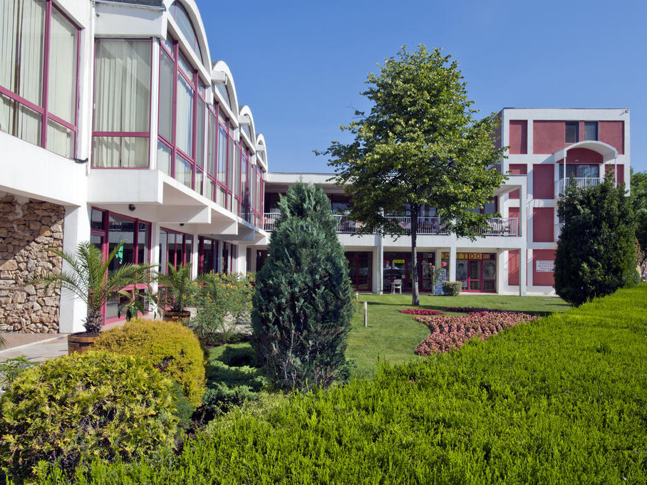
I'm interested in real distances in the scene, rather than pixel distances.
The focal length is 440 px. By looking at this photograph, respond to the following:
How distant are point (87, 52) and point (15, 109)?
2.53 m

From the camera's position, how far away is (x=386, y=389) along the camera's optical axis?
2.94m

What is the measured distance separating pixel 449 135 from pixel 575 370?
49.5ft

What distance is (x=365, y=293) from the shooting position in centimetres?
2670

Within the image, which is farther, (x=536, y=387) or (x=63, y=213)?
(x=63, y=213)

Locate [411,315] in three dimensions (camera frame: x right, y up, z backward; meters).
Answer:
(2.94, -2.42, -14.45)

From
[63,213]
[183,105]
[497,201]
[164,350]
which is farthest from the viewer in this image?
[497,201]

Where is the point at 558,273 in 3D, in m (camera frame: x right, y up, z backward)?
(7.82, -1.04, -14.20)

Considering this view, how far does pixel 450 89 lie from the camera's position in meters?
17.8

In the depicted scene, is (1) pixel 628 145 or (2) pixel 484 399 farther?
(1) pixel 628 145

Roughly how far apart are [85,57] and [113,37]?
31.9 inches

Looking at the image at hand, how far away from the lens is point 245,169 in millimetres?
20985

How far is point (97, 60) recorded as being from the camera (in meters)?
9.93

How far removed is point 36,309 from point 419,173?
12758 millimetres

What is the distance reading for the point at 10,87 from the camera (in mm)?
7767

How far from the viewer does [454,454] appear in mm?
1942

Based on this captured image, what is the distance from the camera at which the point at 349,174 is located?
18.4m

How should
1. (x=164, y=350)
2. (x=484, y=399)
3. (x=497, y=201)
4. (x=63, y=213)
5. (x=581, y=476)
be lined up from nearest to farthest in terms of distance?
(x=581, y=476) < (x=484, y=399) < (x=164, y=350) < (x=63, y=213) < (x=497, y=201)

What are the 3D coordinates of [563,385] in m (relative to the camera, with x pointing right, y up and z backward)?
(1.65, -0.98, -2.94)

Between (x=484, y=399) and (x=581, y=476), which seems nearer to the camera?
(x=581, y=476)

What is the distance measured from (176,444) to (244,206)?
55.4 feet

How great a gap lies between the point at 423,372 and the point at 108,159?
9021 mm

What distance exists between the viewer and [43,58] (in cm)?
856
